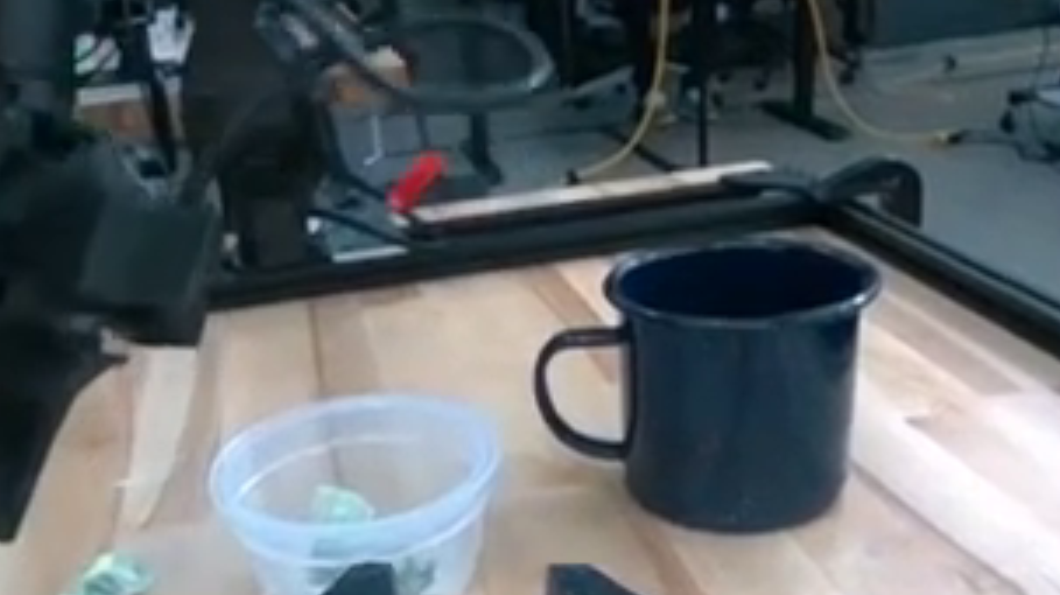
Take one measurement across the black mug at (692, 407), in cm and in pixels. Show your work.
Real size ~ 12.1 cm
Edge pixels: (672, 524), (722, 245)
Size in the image = sqrt((722 - 672)**2 + (524 - 245)**2) = 283 px
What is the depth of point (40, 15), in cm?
35.5
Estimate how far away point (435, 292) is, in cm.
73.9
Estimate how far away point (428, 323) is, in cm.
69.2
